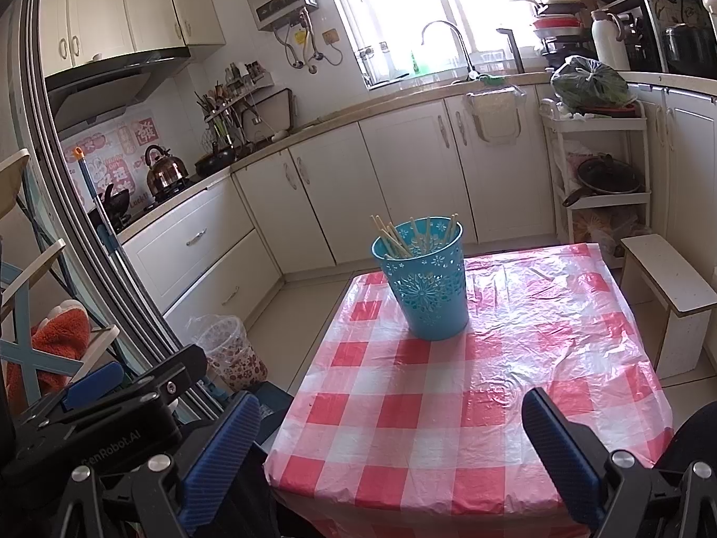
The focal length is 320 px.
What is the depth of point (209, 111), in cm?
160.8
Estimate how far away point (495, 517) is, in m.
0.268
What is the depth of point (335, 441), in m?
0.399
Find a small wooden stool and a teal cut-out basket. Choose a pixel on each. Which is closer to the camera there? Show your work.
Small wooden stool: pixel (655, 270), depth ≈ 66.9 cm
Teal cut-out basket: pixel (427, 285), depth ≈ 43.9 cm
Comparison: 43.9 < 66.9
Closer to the camera: teal cut-out basket
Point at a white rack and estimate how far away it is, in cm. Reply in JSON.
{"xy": [556, 125], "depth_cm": 82.9}
